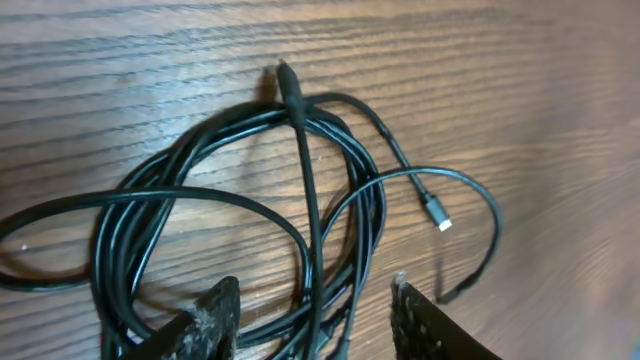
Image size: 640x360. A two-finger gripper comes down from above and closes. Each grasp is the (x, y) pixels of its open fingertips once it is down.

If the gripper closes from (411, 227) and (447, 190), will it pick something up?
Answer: Yes

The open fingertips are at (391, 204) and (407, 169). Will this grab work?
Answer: No

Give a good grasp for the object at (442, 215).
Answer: [[415, 217], [440, 188]]

